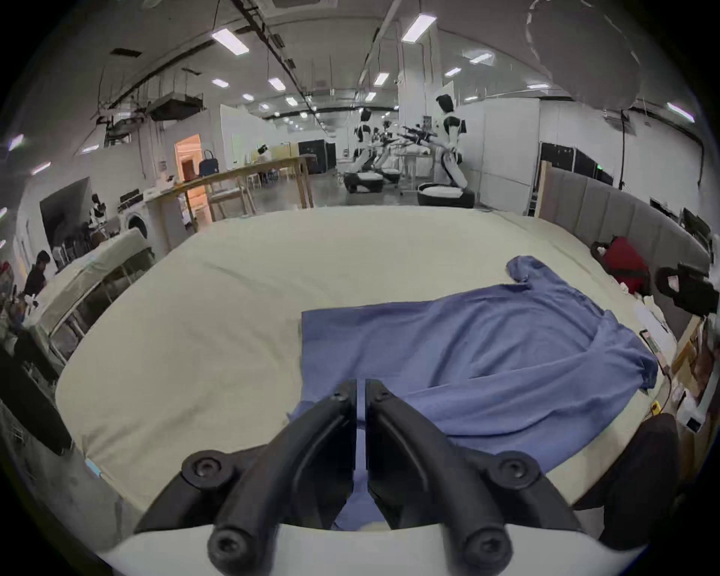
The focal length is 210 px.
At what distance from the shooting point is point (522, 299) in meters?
0.348

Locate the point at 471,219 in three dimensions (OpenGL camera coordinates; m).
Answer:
(0.495, 0.307, -0.833)

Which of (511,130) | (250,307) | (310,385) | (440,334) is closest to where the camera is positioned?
(310,385)

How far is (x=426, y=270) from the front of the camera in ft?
1.542

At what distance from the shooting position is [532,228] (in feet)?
2.578

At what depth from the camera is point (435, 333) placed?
11.65 inches

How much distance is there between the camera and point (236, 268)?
508 millimetres

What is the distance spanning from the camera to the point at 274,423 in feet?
0.650

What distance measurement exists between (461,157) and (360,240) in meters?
2.444

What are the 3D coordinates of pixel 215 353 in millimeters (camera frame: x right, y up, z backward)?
(-228, -102, -277)

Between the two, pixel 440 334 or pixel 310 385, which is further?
pixel 440 334

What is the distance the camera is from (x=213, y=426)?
182mm

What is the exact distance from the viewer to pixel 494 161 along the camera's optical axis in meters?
2.326

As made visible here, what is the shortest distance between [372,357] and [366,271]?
23.4cm

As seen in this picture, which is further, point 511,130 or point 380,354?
point 511,130

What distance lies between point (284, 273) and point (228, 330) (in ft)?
0.634

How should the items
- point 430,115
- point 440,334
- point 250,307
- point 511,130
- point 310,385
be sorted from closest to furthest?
point 310,385 → point 440,334 → point 250,307 → point 511,130 → point 430,115

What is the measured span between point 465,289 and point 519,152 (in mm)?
2922

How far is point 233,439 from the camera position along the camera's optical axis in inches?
6.85

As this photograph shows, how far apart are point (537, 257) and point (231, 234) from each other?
1139 mm

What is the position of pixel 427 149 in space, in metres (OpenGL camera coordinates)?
(1.141, 2.368, -3.004)

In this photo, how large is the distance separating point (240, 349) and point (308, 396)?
13.9 cm

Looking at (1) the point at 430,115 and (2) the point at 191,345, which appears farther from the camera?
(1) the point at 430,115
